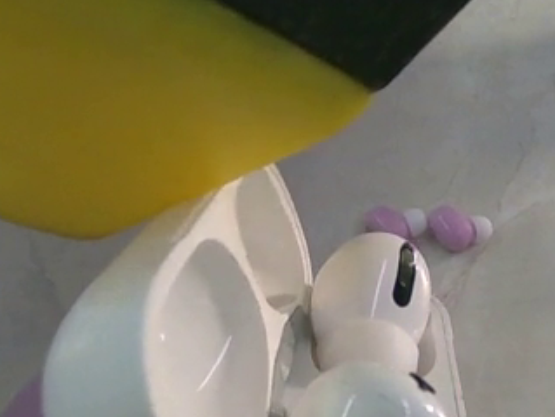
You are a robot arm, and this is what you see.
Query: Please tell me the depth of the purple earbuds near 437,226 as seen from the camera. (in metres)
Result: 0.292m
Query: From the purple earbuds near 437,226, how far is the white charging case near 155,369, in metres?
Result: 0.252m
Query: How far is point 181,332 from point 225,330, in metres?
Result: 0.007m
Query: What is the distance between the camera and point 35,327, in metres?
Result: 0.304m
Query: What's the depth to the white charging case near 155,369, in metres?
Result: 0.052m
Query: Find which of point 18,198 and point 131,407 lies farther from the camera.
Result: point 18,198
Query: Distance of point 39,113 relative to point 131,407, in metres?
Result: 0.026m
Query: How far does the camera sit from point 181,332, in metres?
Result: 0.061m
